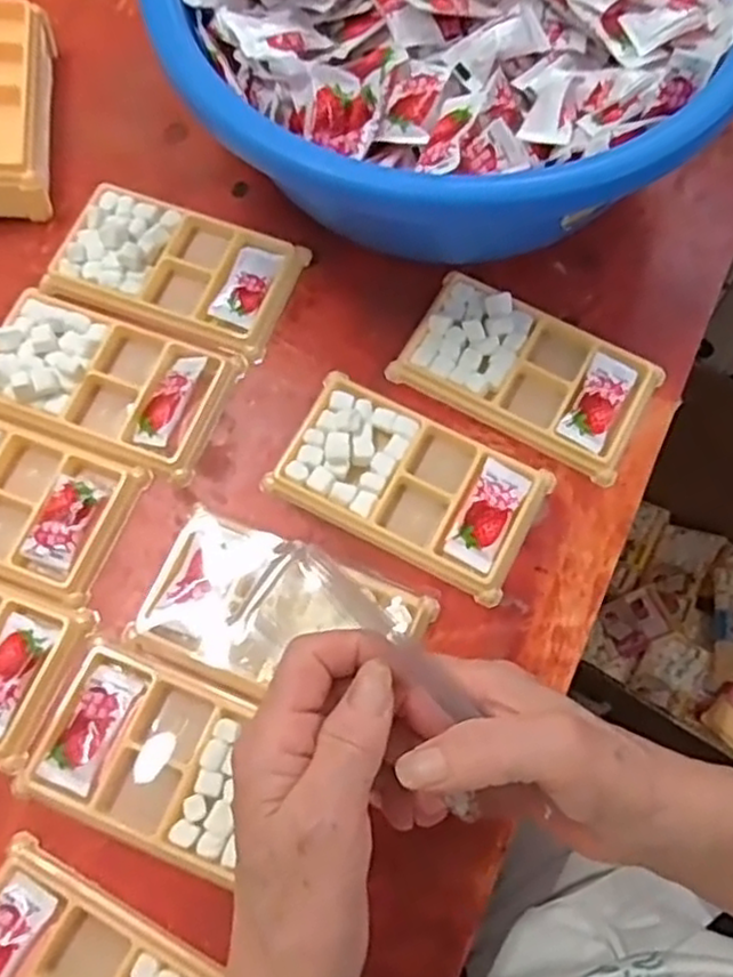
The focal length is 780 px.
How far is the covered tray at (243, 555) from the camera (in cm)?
39.3
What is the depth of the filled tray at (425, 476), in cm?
42.1
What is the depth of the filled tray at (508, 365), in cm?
44.4
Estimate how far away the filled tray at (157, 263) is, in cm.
46.0
